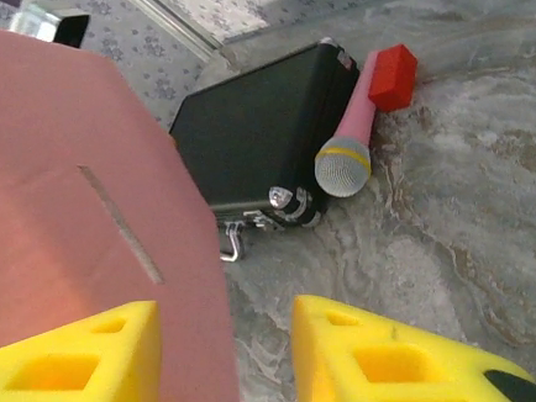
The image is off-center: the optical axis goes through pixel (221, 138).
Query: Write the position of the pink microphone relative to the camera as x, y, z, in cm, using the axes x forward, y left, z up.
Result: (43.5, -11.1, -1.7)
